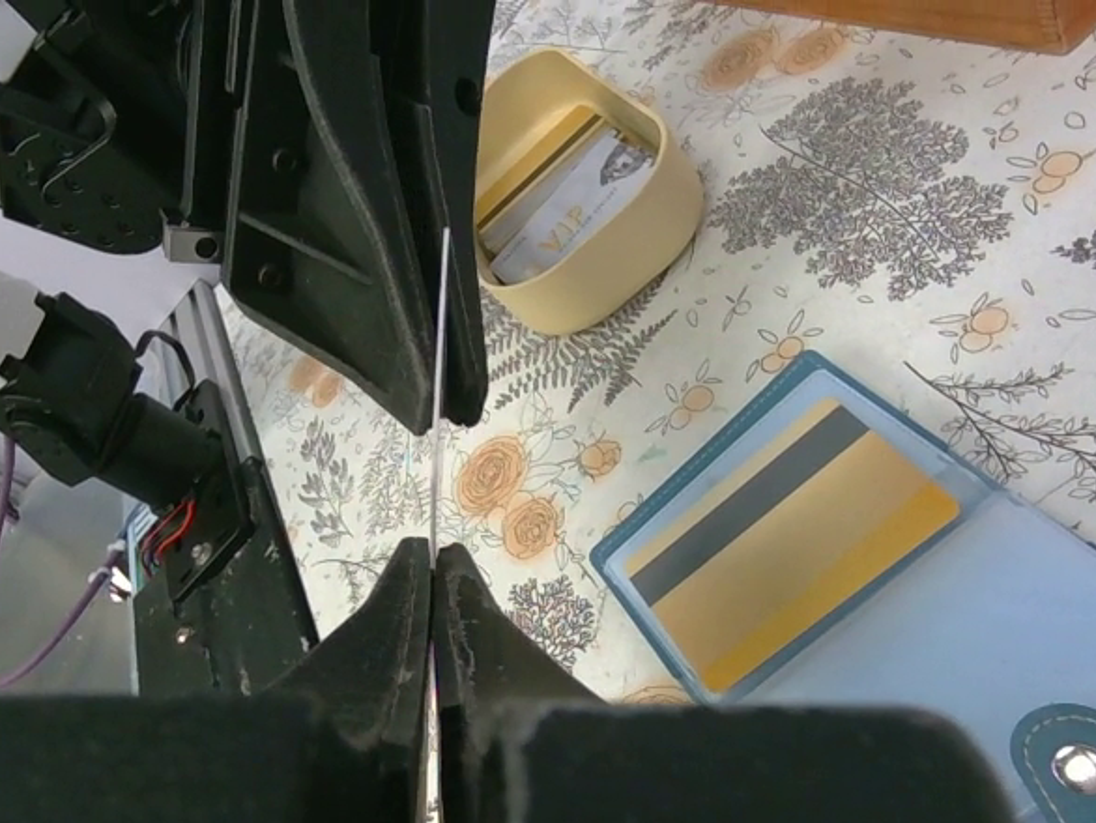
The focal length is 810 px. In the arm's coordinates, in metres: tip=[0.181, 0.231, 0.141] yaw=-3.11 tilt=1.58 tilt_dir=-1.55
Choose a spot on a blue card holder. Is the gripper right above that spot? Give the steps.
Blue card holder: pixel (1007, 625)
Going straight down, the gripper lands at: (751, 761)
Offset right in the image ≈ 0.073 m
Offset up in the image ≈ 0.011 m
Image right, in the arm's axes = (cos(yaw), sin(yaw)) = (cos(-3.11), sin(-3.11)) = (-1.000, -0.032)
Image up, in the arm's axes = (-sin(yaw), cos(yaw)) = (0.032, -1.000)
Move = offset right × image right + offset up × image up = 0.073 × (-1.000, -0.032) + 0.011 × (0.032, -1.000) = (-0.073, -0.013) m
Goal = tip + move = (0.181, 0.231) + (-0.073, -0.013) = (0.108, 0.218) m
Distance to move = √((-0.073)² + (-0.013)²) = 0.074 m
Lined up (within 0.02 m)? 0.074 ≥ 0.02, so no
